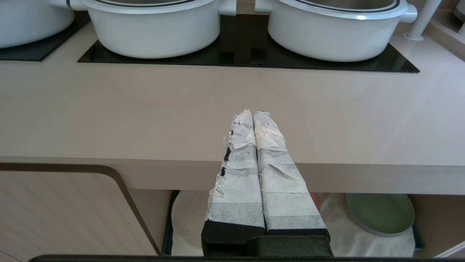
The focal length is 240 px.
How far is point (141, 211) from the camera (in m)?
0.515
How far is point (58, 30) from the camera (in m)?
0.633
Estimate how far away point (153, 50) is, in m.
0.531
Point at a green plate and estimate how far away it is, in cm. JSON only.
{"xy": [381, 211], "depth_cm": 75.5}
